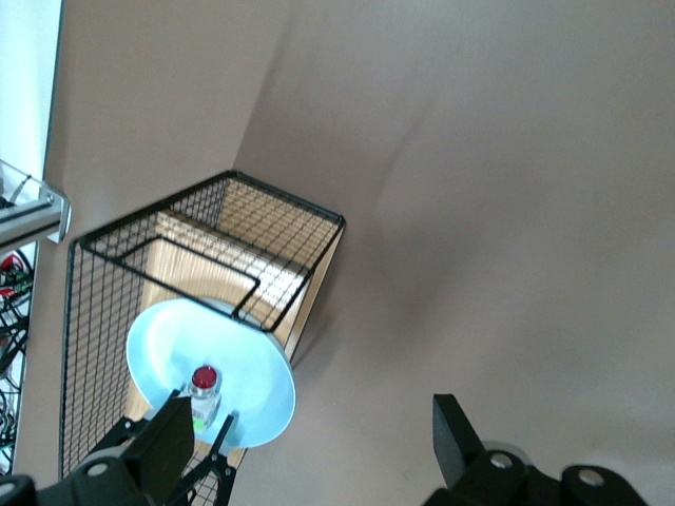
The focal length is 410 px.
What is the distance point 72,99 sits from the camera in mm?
514

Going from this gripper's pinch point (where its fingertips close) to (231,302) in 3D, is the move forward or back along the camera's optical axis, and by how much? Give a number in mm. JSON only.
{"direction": "forward", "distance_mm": 222}

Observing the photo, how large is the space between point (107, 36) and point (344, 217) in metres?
0.349

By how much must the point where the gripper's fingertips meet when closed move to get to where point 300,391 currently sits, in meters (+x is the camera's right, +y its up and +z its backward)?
(-0.051, -0.153, -0.469)

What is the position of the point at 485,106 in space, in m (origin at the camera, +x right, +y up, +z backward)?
(0.149, 0.152, -0.417)

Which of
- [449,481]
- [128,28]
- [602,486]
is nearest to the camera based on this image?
[602,486]

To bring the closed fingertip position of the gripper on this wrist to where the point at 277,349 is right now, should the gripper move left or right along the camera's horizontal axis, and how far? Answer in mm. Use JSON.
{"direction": "left", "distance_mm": 47}

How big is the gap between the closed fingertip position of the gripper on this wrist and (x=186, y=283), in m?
0.264

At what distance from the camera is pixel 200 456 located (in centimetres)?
49.9

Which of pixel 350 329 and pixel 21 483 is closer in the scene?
pixel 21 483

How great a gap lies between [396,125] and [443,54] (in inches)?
3.27

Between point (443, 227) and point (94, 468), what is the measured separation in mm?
426

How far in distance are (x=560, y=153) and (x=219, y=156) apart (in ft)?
1.265

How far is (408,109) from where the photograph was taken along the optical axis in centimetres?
43.4

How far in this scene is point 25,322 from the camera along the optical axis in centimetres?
69.7

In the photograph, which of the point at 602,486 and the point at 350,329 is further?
the point at 350,329

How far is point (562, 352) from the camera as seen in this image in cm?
50.9

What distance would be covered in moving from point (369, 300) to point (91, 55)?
45.6cm

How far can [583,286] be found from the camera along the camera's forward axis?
0.469 meters

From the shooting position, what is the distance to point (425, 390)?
57.9 cm

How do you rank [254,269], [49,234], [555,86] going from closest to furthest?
[254,269] → [555,86] → [49,234]

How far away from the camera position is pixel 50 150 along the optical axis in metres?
0.552

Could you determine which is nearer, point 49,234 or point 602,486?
point 602,486

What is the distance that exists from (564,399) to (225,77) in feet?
1.922

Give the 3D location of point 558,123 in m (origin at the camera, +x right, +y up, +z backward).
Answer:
(0.220, 0.132, -0.408)

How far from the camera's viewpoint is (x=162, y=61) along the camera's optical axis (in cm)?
47.0

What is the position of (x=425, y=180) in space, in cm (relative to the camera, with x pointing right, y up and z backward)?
(9.6, 8.3, -46.0)
